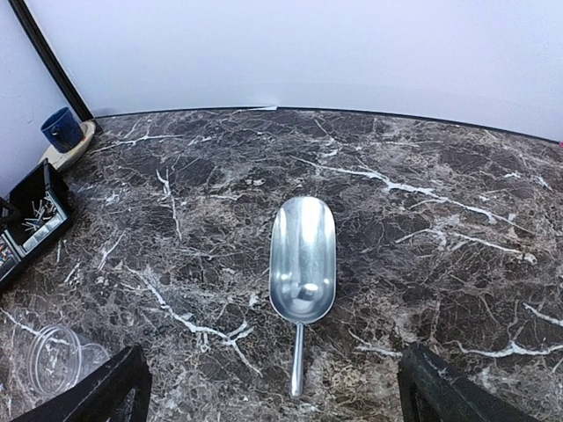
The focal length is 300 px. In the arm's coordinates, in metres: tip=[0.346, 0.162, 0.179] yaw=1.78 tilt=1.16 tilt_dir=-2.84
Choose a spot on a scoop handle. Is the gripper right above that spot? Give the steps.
Scoop handle: at (296, 391)
Going straight down, the gripper lands at: (317, 399)
Offset right in the image ≈ -0.017 m
Offset up in the image ≈ 0.007 m
Image right, in the arm's axes = (cos(yaw), sin(yaw)) = (cos(1.78), sin(1.78)) = (-0.208, 0.978)
Image up, in the arm's axes = (-sin(yaw), cos(yaw)) = (-0.978, -0.208)
Move = offset right · image right + offset up · image up = -0.017 · (-0.208, 0.978) + 0.007 · (-0.978, -0.208) = (-0.003, -0.018) m
Goal = tip + move = (0.346, 0.162) + (-0.003, -0.018) = (0.343, 0.144) m
Distance to move = √((-0.003)² + (-0.018)²) = 0.018 m
Lined up (within 0.02 m)? 0.018 < 0.02, so yes
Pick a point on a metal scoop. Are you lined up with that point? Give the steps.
Metal scoop: at (303, 239)
Going straight down, the gripper lands at: (317, 399)
Offset right in the image ≈ 0.002 m
Offset up in the image ≈ 0.129 m
Image right, in the arm's axes = (cos(yaw), sin(yaw)) = (cos(1.78), sin(1.78)) = (-0.208, 0.978)
Image up, in the arm's axes = (-sin(yaw), cos(yaw)) = (-0.978, -0.208)
Move = offset right · image right + offset up · image up = 0.002 · (-0.208, 0.978) + 0.129 · (-0.978, -0.208) = (-0.127, -0.025) m
Goal = tip + move = (0.346, 0.162) + (-0.127, -0.025) = (0.219, 0.137) m
Distance to move = √((-0.127)² + (-0.025)²) = 0.129 m
Lined up (within 0.02 m)? 0.129 ≥ 0.02, so no
